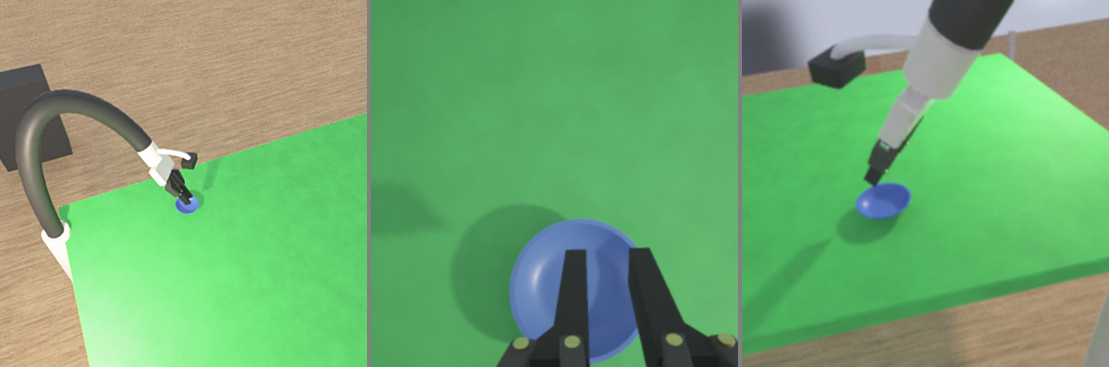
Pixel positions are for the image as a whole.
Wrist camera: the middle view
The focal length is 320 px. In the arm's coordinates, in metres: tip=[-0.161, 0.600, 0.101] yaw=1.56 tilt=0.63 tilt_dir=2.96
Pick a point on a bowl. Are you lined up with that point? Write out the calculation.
Bowl: at (602, 283)
Where the gripper would land if it went straight down: (592, 271)
Gap right in the picture ≈ 0.006 m
Gap up in the picture ≈ -0.009 m
Picture right, in the arm's axes = (cos(yaw), sin(yaw)) = (cos(1.56), sin(1.56)) = (0.011, 1.000)
Picture up, in the arm's axes = (-sin(yaw), cos(yaw)) = (-1.000, 0.011)
Move = gap right × picture right + gap up × picture up = 0.006 × (0.011, 1.000) + (-0.009) × (-1.000, 0.011) = (0.009, 0.006) m
New position = tip + move = (-0.161, 0.600) + (0.009, 0.006) = (-0.152, 0.606) m
Distance to move = √(0.009² + 0.006²) = 0.011 m
Lined up (within 0.02 m)? 0.011 < 0.02, so yes
